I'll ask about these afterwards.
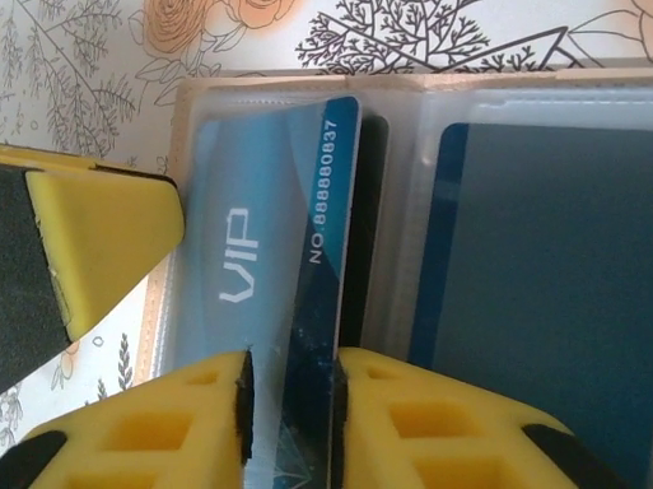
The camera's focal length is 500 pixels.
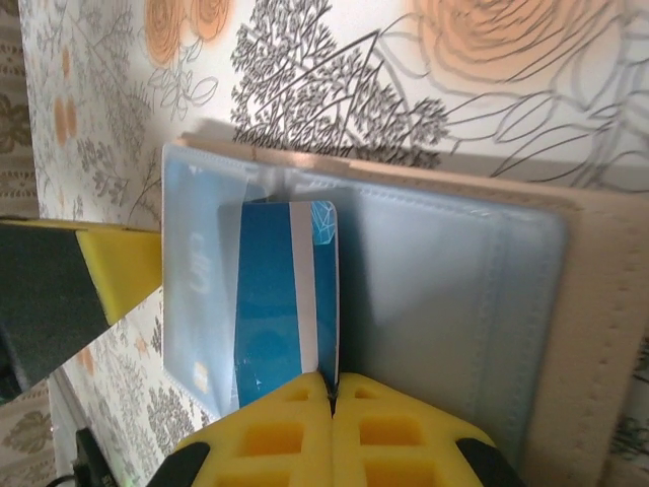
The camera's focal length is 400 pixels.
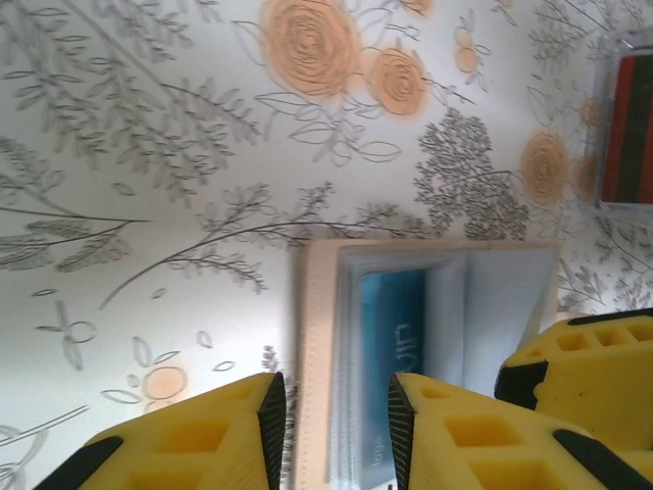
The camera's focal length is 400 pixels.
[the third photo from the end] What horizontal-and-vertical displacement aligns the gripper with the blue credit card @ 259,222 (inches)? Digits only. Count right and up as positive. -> -0.3, +0.7
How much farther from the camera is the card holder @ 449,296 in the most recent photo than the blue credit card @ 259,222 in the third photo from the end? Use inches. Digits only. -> 2.7
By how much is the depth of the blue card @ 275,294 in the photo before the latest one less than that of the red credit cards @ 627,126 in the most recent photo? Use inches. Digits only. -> 4.8
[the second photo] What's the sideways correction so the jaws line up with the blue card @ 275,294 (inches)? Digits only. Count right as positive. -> -0.6
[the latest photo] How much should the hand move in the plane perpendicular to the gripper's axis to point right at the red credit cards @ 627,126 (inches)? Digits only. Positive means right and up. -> +6.6, +1.4
